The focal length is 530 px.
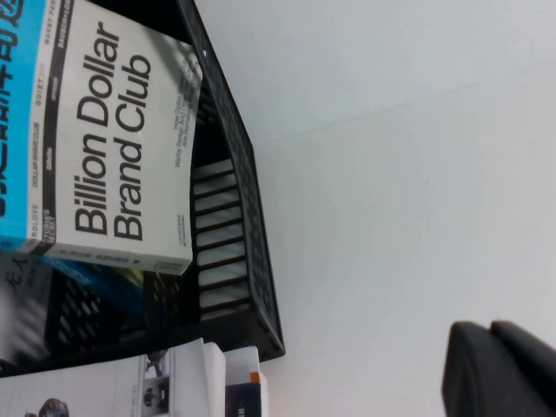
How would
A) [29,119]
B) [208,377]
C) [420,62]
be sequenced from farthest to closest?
[420,62]
[208,377]
[29,119]

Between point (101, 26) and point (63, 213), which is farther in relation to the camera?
point (101, 26)

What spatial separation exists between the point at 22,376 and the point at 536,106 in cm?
52.9

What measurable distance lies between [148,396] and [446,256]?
0.900 feet

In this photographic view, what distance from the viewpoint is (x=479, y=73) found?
563mm

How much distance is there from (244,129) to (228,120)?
9.5 cm

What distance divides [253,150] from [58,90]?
285 millimetres

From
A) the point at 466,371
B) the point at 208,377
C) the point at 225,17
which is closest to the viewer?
the point at 466,371

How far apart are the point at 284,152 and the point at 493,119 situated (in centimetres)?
21.9

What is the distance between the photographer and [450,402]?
0.113m

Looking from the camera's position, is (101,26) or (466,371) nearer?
(466,371)

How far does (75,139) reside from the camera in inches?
13.09

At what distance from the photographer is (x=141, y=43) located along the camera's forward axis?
38.6 cm

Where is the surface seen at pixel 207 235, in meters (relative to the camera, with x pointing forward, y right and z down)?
(0.541, -0.071, 0.016)

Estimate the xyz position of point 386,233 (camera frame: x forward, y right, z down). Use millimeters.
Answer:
(495, 103, 12)

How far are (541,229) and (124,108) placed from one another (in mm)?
358

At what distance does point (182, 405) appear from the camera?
351 millimetres

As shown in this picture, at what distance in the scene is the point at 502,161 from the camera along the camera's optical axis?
51.1 cm

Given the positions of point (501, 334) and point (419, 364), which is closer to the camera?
point (501, 334)

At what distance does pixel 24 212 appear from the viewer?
0.979ft

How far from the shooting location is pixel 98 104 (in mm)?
350

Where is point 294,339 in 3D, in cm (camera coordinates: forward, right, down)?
(45.8, 1.6, 10.4)

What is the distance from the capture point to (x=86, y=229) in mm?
322
